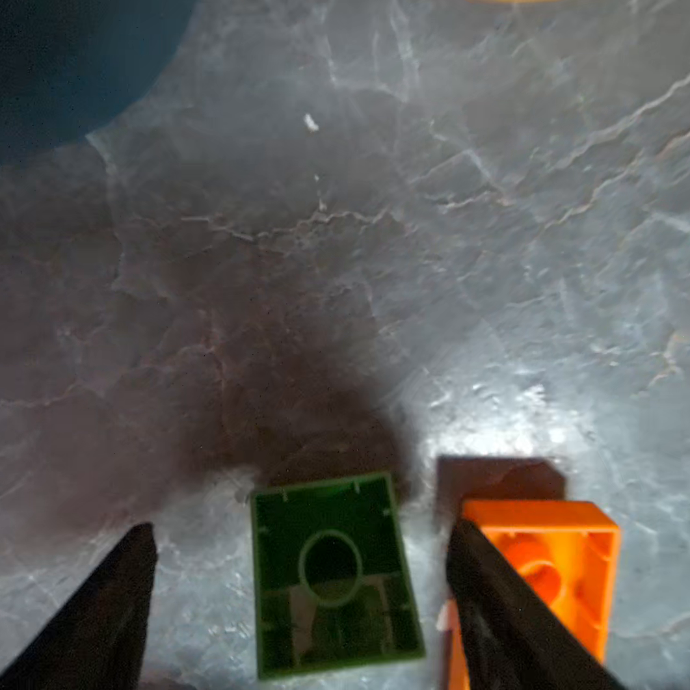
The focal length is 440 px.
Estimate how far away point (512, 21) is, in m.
0.09
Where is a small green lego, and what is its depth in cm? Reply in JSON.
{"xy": [334, 599], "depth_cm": 9.1}
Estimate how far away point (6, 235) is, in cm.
9.9
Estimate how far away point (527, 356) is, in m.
0.10
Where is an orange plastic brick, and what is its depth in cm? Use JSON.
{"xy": [555, 539], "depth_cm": 10.5}
